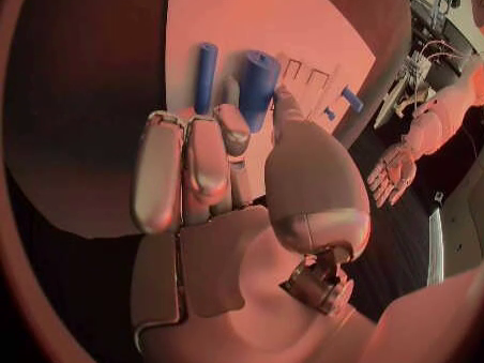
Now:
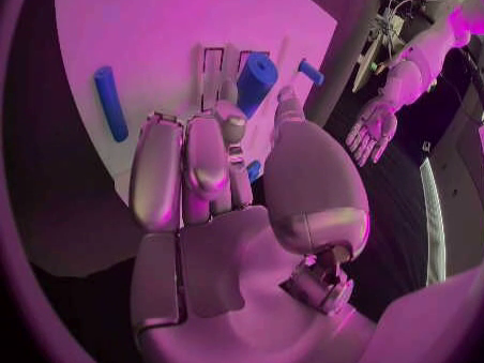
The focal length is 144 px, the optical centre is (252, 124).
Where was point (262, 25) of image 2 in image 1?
[322, 49]
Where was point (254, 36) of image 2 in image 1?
[314, 58]
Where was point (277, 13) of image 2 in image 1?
[335, 41]
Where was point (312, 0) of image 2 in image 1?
[361, 35]
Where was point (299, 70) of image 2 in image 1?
[342, 94]
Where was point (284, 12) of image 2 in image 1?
[340, 42]
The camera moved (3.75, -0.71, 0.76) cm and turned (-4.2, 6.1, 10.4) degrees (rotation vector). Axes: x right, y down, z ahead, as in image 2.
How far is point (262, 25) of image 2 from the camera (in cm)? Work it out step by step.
Same point in image 1: (322, 49)
Lens distortion: too large to triangulate
Depth ~ 13.2 cm
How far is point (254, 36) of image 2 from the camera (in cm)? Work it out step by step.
Same point in image 1: (314, 58)
Lens distortion: too large to triangulate
Depth ~ 13.4 cm
